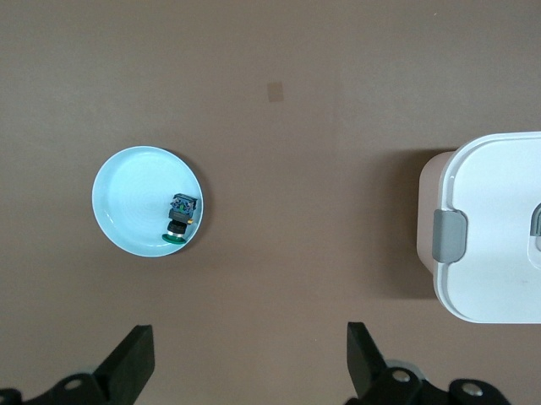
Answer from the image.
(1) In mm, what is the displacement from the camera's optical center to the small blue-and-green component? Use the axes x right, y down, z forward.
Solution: -149, 21, 526
